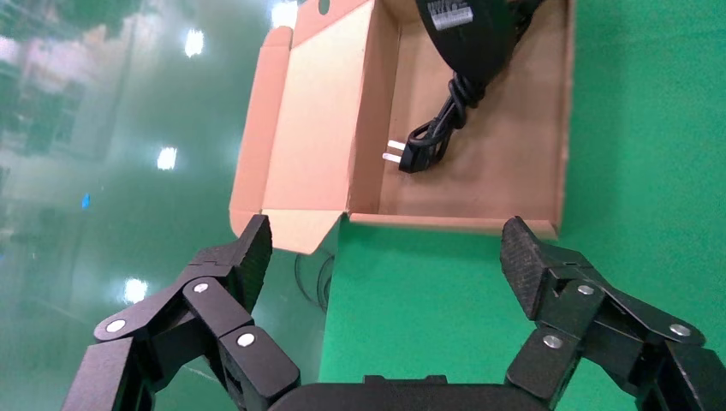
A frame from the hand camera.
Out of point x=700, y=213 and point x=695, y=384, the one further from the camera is point x=700, y=213.
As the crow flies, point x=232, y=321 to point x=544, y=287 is 0.10 meters.
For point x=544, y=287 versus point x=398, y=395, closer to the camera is point x=398, y=395.
